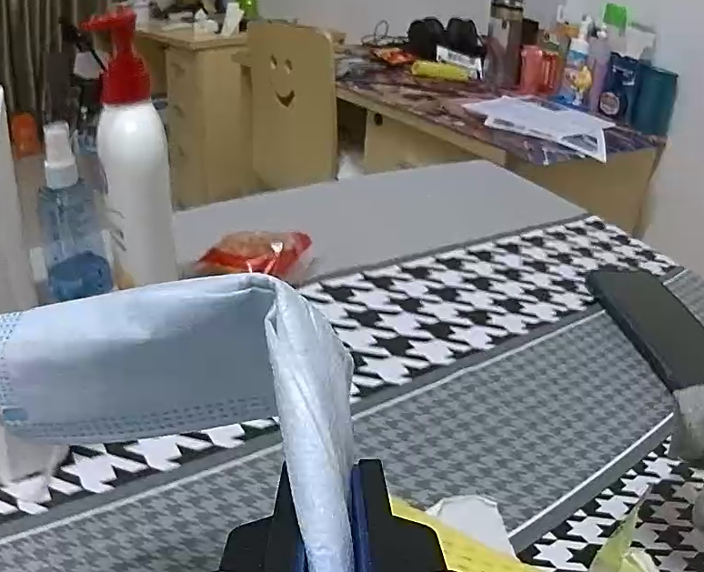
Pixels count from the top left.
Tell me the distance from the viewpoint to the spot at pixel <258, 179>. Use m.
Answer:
1.48
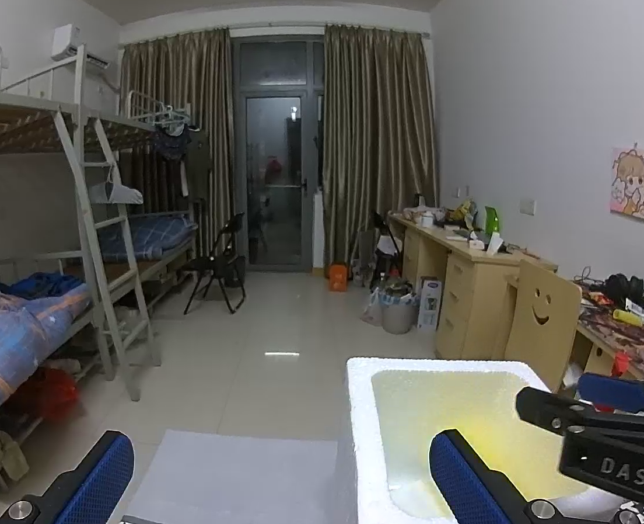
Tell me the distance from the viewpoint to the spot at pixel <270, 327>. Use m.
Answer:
2.53
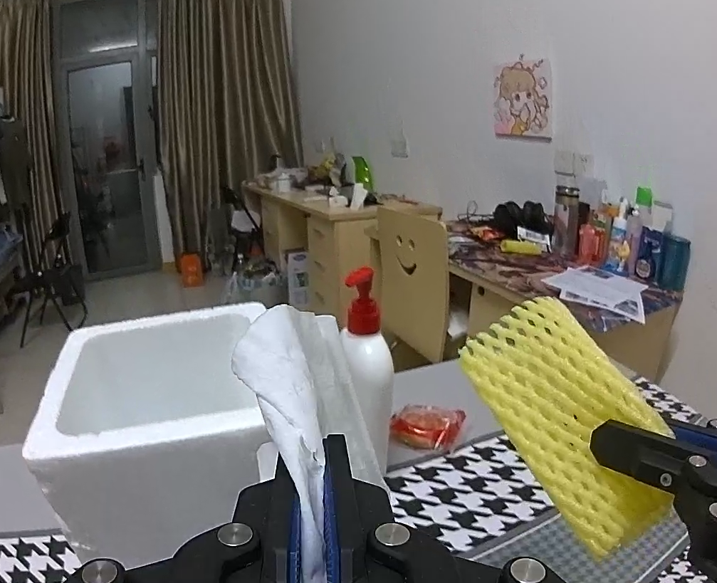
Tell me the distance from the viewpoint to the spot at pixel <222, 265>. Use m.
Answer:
3.37
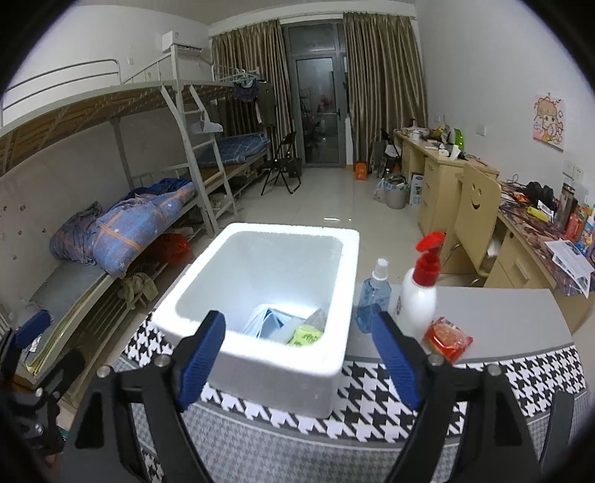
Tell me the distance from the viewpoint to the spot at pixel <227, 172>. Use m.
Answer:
2.38
